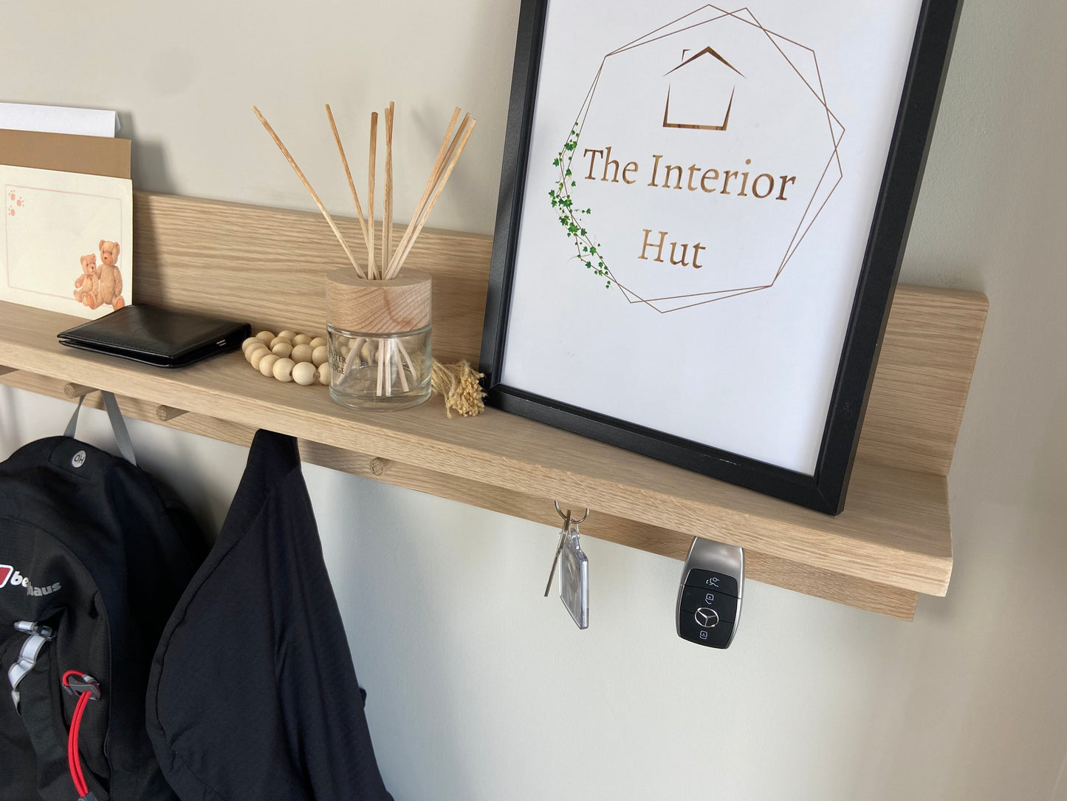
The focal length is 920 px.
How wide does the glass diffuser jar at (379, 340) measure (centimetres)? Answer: 6.6 centimetres
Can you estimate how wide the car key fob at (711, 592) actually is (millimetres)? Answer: 39 millimetres
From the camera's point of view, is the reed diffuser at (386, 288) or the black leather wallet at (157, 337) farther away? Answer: The black leather wallet
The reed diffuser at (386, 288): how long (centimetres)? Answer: 19.1 centimetres
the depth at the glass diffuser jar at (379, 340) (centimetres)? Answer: 57.3 centimetres
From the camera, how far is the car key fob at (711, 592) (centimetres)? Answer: 57.1 centimetres
